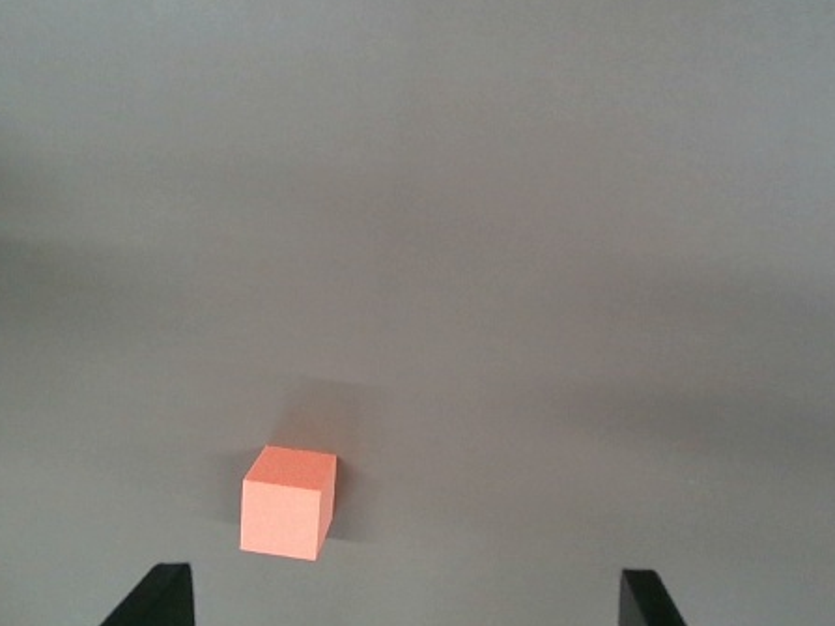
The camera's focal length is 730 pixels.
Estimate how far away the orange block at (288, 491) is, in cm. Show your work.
Physical span ≈ 8.3 cm
Endpoints: (280, 554), (294, 448)
Span in the image = √((294 - 280)² + (554 - 448)²) = 107 px
Distance from the camera = focal length · physical span / span in the image = 730 · 8.3 / 107 = 56.6 cm
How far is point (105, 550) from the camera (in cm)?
63.8
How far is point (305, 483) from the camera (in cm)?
55.8
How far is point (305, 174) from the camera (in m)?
0.53
